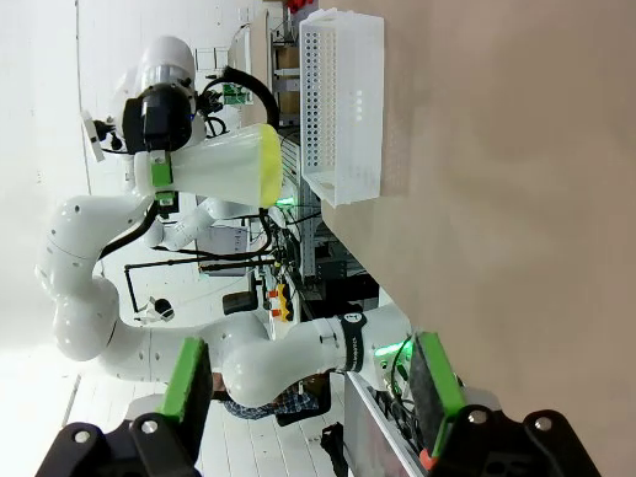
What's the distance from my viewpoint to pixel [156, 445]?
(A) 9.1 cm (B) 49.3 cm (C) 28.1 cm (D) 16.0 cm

A

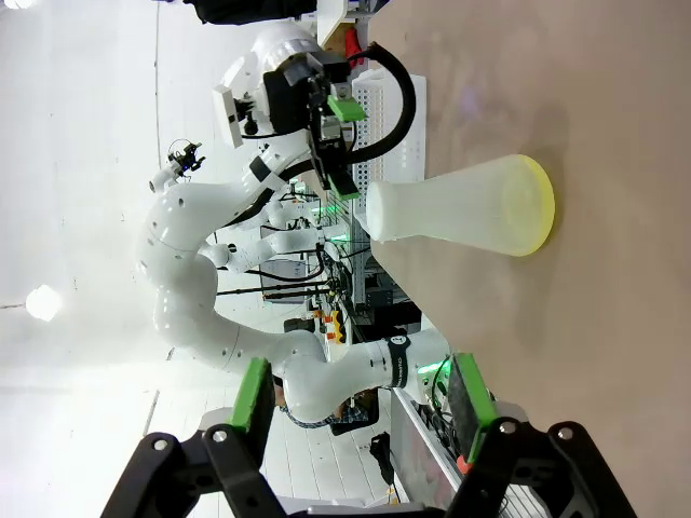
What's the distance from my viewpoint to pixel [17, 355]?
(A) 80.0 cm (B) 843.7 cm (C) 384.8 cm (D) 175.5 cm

C

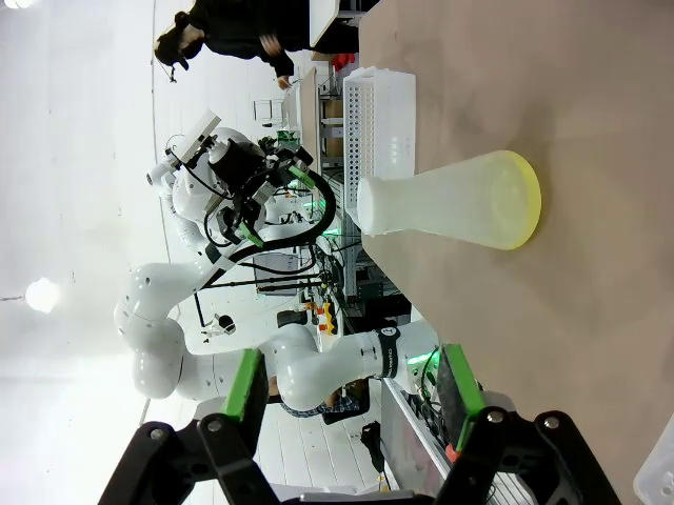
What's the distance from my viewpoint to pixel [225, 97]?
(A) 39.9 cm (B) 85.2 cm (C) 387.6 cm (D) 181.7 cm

C

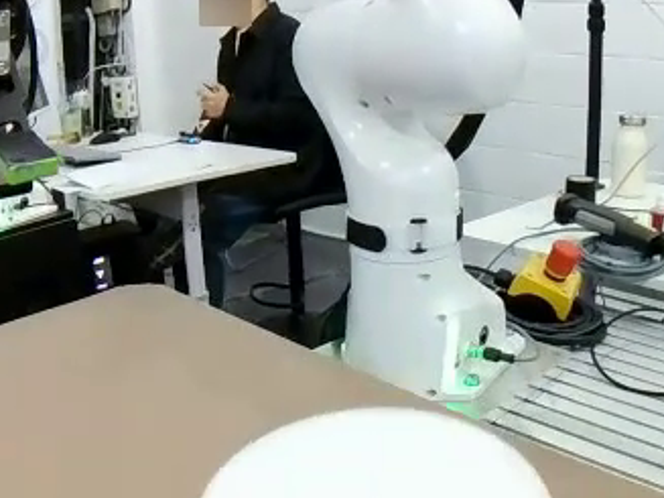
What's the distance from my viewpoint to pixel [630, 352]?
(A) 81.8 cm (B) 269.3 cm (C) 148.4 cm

A

